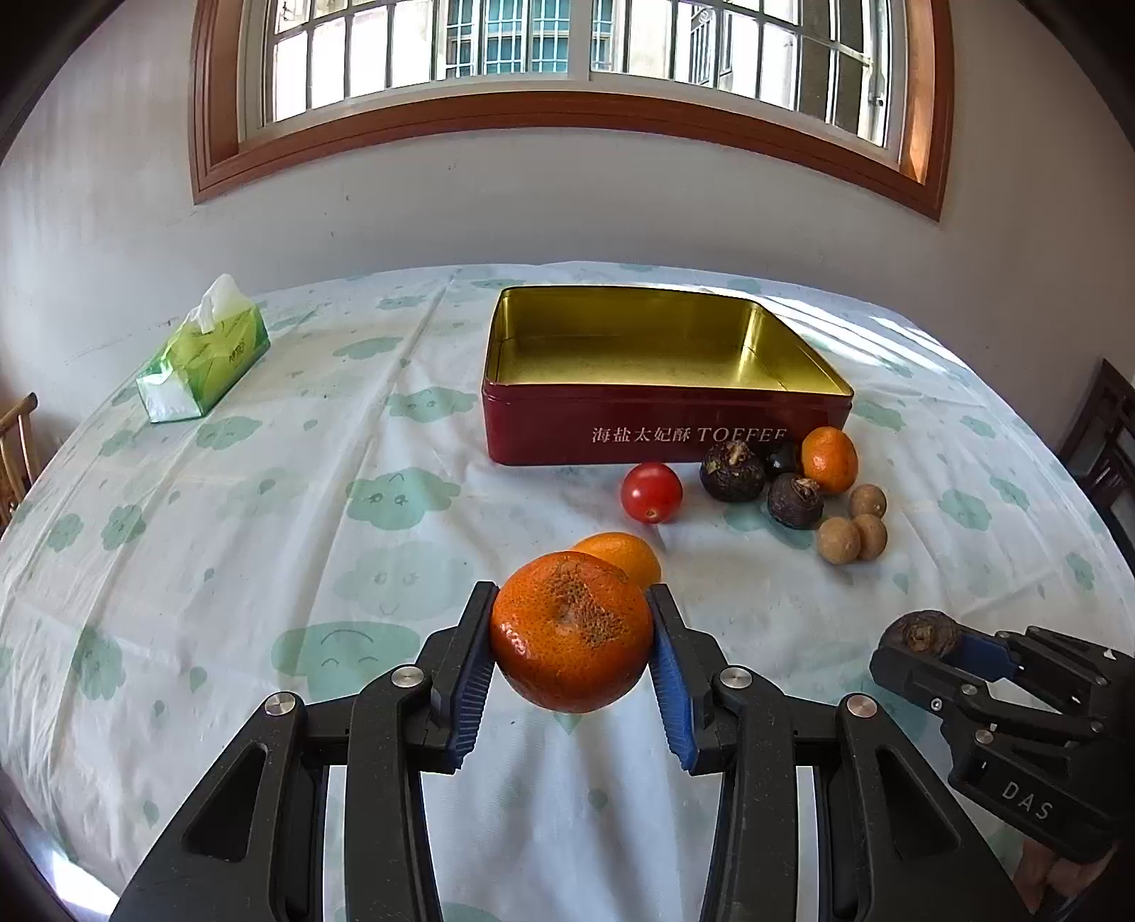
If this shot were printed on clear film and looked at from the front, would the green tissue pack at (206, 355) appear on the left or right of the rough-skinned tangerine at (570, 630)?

Left.

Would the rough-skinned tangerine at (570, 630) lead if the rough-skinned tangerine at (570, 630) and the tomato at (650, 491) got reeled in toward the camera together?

Yes.

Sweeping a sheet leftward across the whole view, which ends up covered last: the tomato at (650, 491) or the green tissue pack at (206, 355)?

The green tissue pack.

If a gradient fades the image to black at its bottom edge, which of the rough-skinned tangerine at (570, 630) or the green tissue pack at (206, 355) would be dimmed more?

The rough-skinned tangerine.

